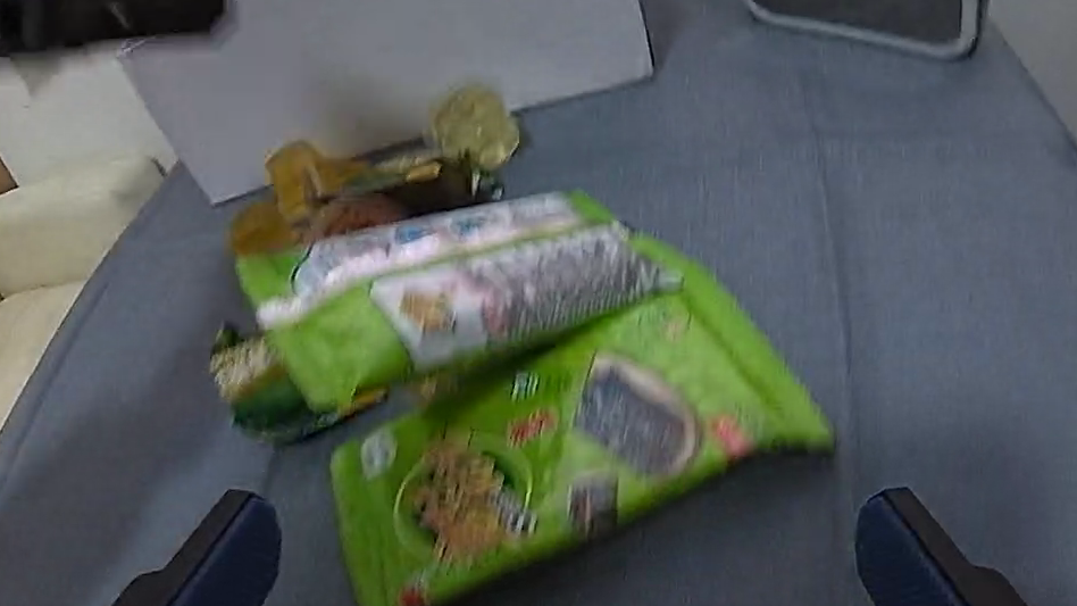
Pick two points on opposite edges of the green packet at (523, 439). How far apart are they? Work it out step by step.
Real span ≈ 14.8 cm
Opposite edges: (339, 524), (758, 331)
Span in pixels = √((758 - 339)² + (524 - 331)²) = 461 px
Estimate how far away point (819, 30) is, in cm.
34.5
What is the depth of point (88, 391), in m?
0.310
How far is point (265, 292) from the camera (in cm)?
20.2
